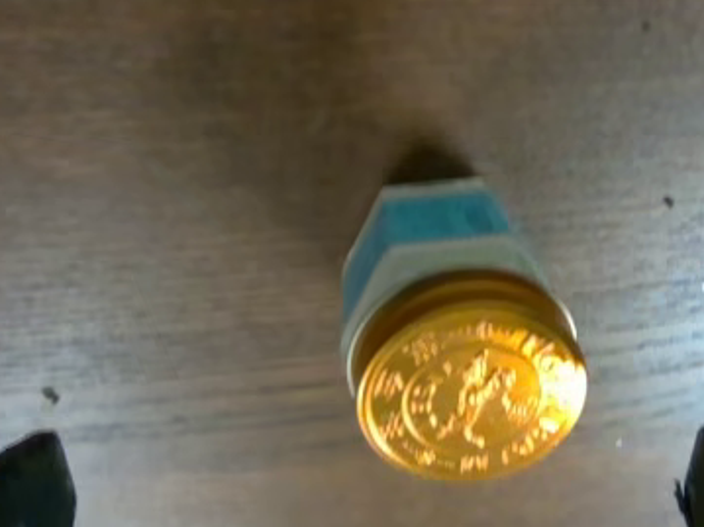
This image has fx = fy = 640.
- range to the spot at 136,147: 0.138 metres
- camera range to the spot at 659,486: 0.189 metres
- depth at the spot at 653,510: 0.194 metres
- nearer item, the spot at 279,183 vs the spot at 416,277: The spot at 416,277
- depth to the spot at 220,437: 0.178 metres
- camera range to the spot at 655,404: 0.174 metres
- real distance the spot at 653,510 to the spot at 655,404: 0.043 metres
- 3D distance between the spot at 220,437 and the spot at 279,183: 0.078 metres
